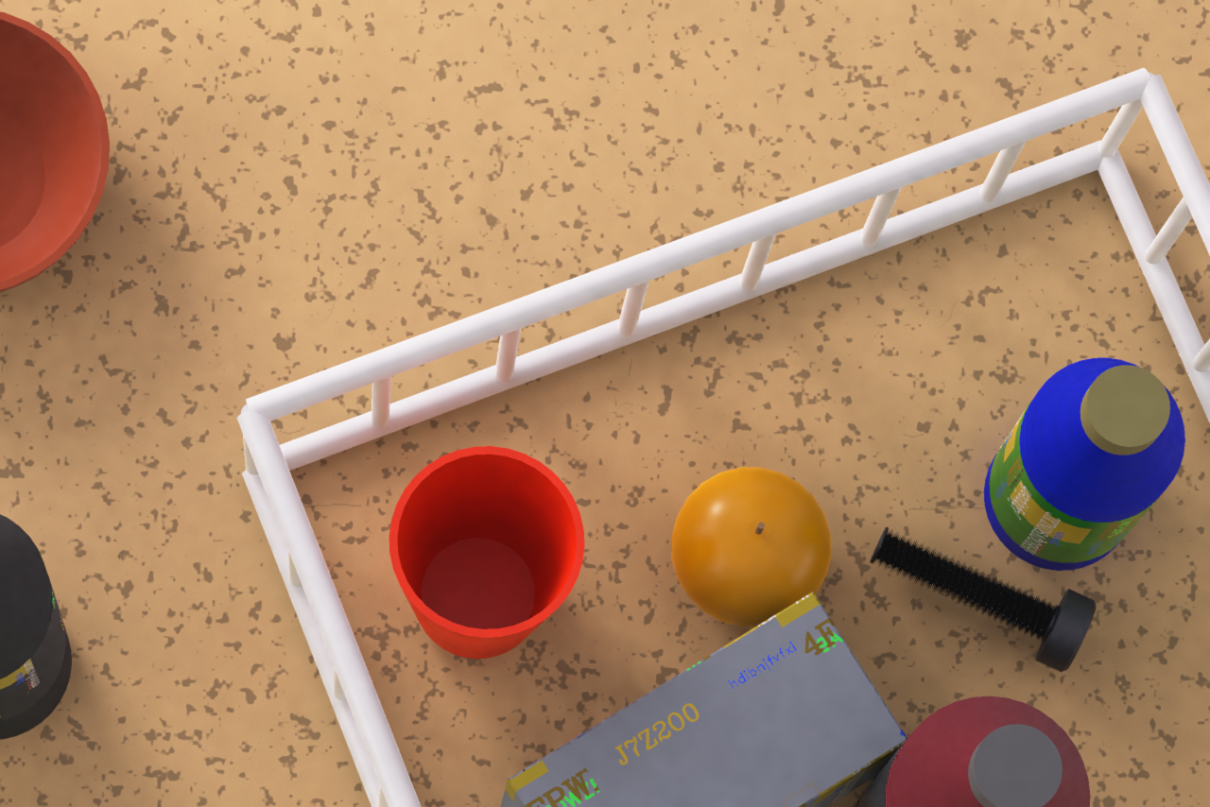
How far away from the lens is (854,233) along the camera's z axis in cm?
163.8

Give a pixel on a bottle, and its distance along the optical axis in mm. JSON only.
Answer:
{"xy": [1083, 463], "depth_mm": 1508}

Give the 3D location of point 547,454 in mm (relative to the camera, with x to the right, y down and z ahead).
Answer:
(-22, 20, 1620)

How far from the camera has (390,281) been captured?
1.633m

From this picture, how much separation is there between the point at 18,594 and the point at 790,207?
32.2 cm

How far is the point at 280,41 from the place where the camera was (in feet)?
5.425

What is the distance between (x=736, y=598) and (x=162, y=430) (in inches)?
9.20

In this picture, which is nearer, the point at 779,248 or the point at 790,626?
the point at 790,626

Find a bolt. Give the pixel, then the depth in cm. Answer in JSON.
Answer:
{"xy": [1000, 599], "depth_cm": 159.7}

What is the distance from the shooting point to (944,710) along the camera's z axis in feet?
4.808

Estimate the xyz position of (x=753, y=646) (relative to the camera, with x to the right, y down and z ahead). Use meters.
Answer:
(0.054, 0.089, 1.532)

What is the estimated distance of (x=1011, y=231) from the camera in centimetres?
165.4

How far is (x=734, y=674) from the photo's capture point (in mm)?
1529

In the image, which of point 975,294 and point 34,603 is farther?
point 975,294

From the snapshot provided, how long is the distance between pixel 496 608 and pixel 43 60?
0.275m

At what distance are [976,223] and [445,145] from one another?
212mm

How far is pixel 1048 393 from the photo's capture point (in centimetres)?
152.6

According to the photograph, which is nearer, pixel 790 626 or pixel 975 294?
pixel 790 626

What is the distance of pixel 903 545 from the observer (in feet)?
5.250
